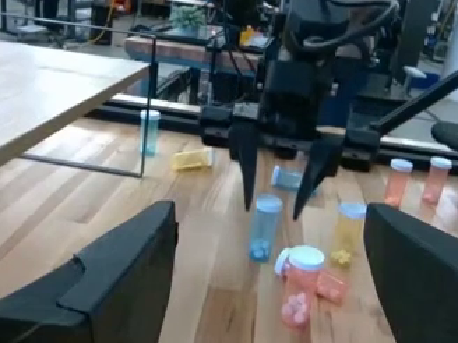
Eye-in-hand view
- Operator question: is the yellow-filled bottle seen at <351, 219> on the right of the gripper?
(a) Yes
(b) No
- a
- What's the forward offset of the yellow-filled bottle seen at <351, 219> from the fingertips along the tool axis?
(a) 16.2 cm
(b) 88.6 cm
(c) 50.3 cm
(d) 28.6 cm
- d
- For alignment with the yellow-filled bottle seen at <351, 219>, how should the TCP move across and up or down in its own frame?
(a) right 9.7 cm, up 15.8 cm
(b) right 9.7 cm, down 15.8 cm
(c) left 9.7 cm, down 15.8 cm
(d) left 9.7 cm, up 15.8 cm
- b
